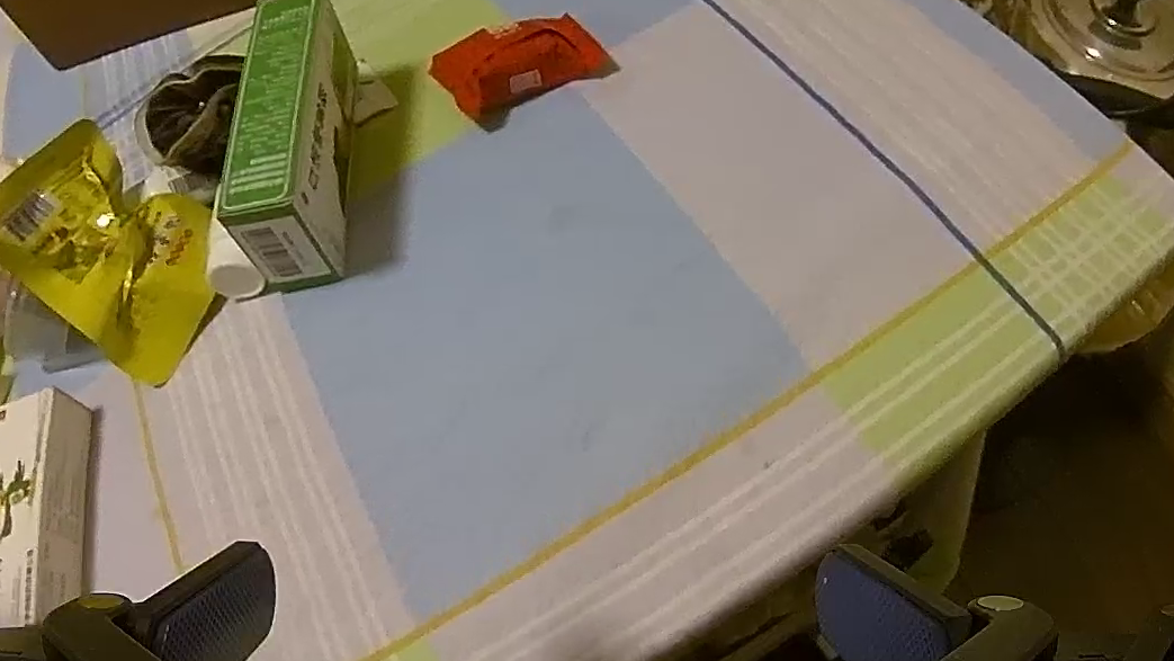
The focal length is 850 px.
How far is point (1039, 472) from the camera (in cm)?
90.3
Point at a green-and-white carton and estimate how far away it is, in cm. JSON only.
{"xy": [280, 198], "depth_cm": 27.6}
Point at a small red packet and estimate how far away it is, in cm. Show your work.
Pixel: (487, 71)
Endpoints: (444, 87), (588, 31)
Size in the image = √((588 - 444)² + (87 - 31)²) = 155 px
Actual size ≈ 6.5 cm
Depth = focal length × actual size / size in the image = 850 × 6.5 / 155 = 35.6 cm
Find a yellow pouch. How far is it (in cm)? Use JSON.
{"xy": [125, 275], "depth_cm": 31.5}
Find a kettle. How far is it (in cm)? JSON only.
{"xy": [1112, 25], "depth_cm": 47.2}
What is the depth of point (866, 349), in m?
0.259
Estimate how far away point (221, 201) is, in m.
0.281
